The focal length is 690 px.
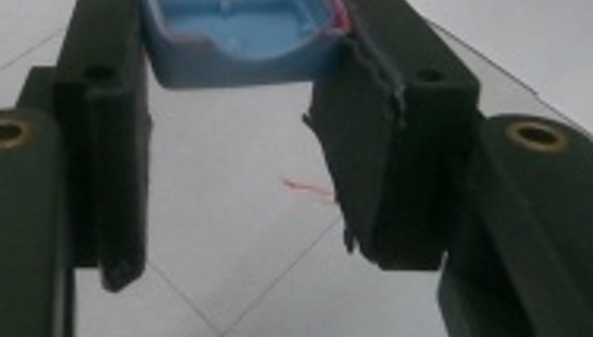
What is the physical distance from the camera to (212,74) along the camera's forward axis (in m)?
0.103

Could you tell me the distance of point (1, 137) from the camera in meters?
0.076

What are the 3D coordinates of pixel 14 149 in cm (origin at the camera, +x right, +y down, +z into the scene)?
(-3.1, -0.2, 7.2)

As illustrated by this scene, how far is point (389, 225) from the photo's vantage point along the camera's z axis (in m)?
0.096

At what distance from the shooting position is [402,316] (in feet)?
0.515

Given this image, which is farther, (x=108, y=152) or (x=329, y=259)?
(x=329, y=259)

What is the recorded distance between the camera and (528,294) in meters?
0.072

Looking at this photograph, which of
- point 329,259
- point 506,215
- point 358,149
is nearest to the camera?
point 506,215

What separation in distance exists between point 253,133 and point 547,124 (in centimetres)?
9.6

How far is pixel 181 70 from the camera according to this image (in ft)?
0.336

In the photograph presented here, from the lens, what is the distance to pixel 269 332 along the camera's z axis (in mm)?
151

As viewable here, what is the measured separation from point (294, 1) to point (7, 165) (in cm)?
6.0

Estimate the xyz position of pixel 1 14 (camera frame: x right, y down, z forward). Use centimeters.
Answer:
(-8.5, -4.4, 18.5)

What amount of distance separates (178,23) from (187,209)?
0.064 m

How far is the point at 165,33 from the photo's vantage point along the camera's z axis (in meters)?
0.102

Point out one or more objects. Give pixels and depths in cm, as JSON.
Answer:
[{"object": "blue cap", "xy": [241, 23], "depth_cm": 11.1}]

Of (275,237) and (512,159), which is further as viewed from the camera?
(275,237)
